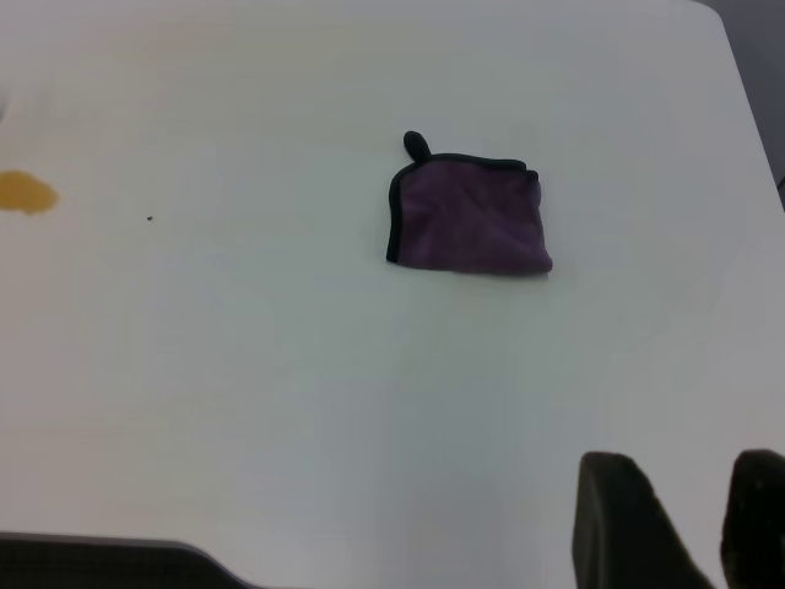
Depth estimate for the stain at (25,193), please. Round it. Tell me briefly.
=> The stain at (25,193) has a depth from the camera of 59 cm.
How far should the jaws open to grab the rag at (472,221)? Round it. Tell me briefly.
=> The estimated width of the rag at (472,221) is 12 cm.
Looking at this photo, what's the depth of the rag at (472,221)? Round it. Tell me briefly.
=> The estimated depth of the rag at (472,221) from the camera is 58 cm.
